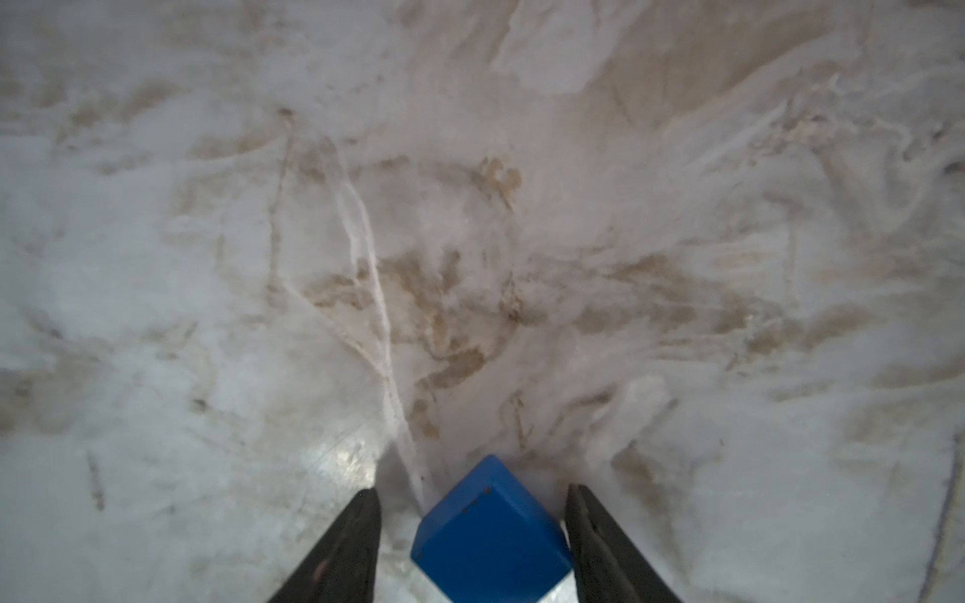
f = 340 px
Query: What's the spacing between the jaw tips and the blue block at (490, 533) in centimeters?
Result: 0.9 cm
